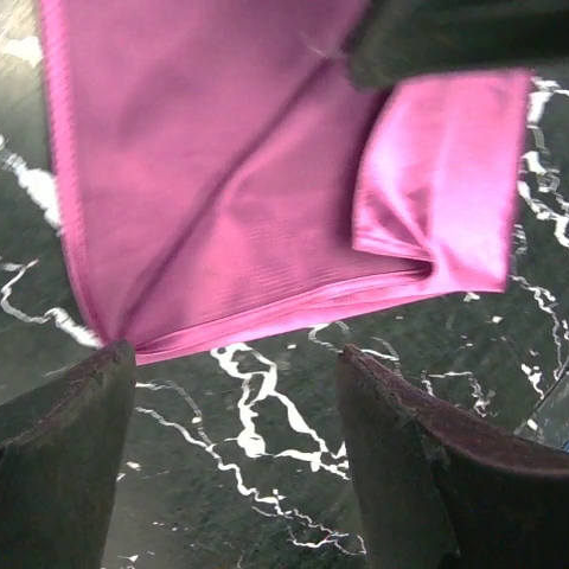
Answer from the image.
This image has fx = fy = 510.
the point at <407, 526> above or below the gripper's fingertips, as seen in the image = below
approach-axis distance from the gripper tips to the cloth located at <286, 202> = 101 mm
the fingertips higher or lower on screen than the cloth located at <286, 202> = lower
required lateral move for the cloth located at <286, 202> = right
